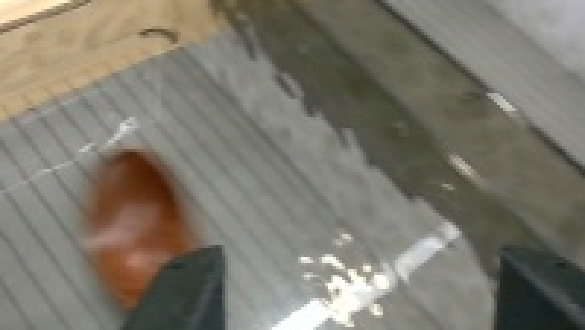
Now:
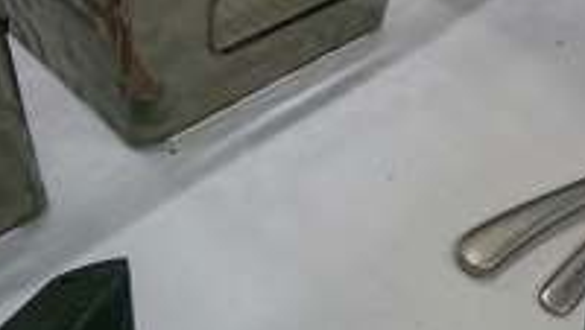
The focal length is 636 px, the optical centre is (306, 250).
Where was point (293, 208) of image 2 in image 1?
out of view
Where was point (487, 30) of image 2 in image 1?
out of view
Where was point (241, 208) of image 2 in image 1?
out of view
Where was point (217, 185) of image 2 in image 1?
out of view
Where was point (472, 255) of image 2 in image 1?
out of view
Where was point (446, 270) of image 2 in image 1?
out of view
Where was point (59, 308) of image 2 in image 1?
on the gripper
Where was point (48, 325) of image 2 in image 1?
on the gripper
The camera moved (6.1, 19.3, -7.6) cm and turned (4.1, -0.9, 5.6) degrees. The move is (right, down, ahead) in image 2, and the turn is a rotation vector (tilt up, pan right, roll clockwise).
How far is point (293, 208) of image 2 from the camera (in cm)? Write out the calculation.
Match in image 1: out of view, so can't triangulate
Depth by eye: about 24.2 cm
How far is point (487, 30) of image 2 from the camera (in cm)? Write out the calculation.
Match in image 1: out of view, so can't triangulate
Depth by eye: about 33.0 cm
